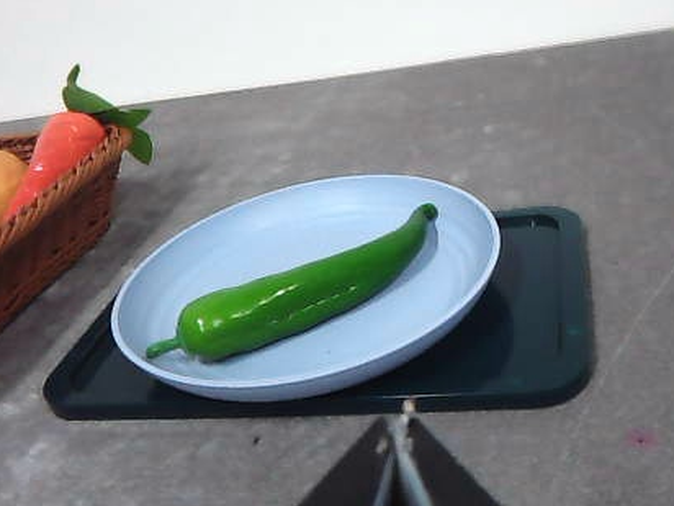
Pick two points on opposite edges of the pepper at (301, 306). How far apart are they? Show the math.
Physical size ≈ 3.1 cm
Edge pixels: (287, 271), (310, 328)
Apparent size = √((310 - 287)² + (328 - 271)²) = 61 px
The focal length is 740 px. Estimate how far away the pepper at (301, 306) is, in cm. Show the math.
Depth = focal length × physical size / apparent size = 740 × 3.1 / 61 = 37.6 cm
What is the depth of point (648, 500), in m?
0.256
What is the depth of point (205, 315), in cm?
34.6
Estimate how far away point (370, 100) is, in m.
0.665
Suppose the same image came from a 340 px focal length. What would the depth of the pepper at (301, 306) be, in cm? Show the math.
Depth = focal length × physical size / apparent size = 340 × 3.1 / 61 = 17.3 cm
